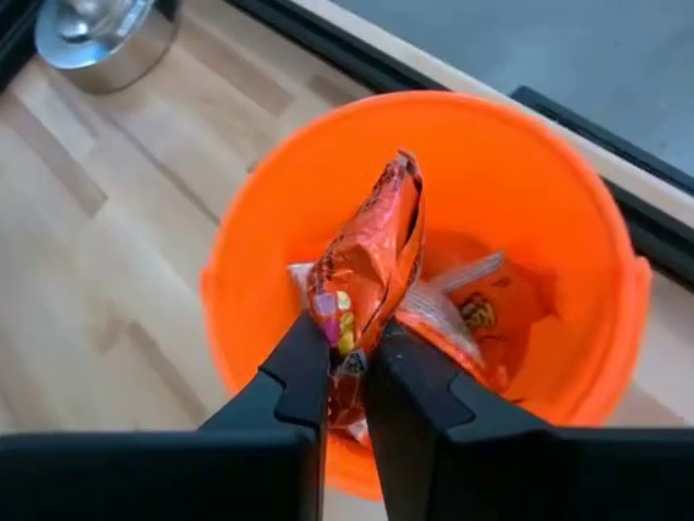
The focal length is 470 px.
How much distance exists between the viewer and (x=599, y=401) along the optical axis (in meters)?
0.146

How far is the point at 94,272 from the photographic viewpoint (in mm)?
346

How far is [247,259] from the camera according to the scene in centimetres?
19.6

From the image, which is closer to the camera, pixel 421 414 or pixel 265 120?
pixel 421 414

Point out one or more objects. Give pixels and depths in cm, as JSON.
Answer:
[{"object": "orange wrapper", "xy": [367, 268], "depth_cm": 9.5}]

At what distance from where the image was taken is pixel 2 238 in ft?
1.257

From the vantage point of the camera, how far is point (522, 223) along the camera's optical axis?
0.645ft

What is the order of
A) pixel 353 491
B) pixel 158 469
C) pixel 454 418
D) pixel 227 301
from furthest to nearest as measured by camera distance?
pixel 227 301 > pixel 353 491 > pixel 454 418 > pixel 158 469

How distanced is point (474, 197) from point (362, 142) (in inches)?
2.14

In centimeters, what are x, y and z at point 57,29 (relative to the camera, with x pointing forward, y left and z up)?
(37.7, 24.7, 19.7)

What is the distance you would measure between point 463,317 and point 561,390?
5.7 cm

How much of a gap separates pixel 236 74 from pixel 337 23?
0.088m

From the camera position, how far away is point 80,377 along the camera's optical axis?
325 millimetres

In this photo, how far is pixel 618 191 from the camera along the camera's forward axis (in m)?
0.256

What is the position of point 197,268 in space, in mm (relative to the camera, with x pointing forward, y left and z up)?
(323, 105, -6)

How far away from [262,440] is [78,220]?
1.291ft

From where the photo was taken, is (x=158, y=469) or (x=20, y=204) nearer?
(x=158, y=469)

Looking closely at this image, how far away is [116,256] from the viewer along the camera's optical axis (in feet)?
1.132
